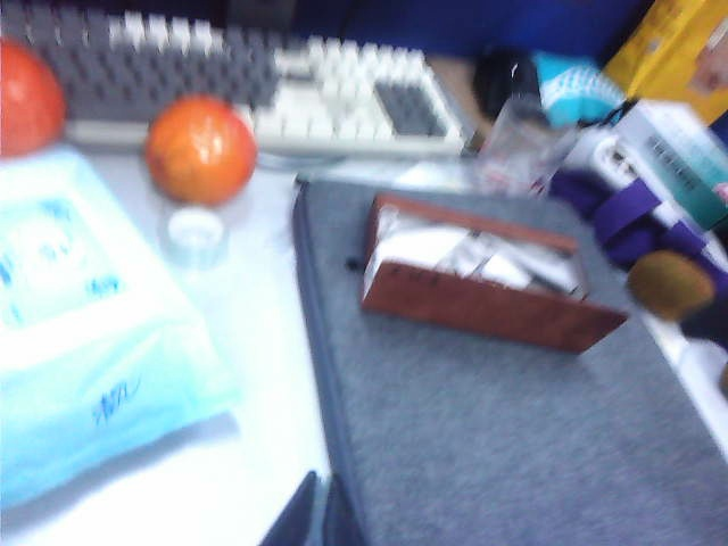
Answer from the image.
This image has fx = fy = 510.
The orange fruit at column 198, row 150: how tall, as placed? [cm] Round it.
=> 7 centimetres
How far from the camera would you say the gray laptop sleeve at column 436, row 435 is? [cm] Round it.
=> 30 centimetres
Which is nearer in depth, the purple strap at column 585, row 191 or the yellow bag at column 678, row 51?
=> the purple strap
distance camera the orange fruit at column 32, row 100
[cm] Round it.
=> 30 centimetres
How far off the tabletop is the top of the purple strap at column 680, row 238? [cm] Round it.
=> 6 centimetres
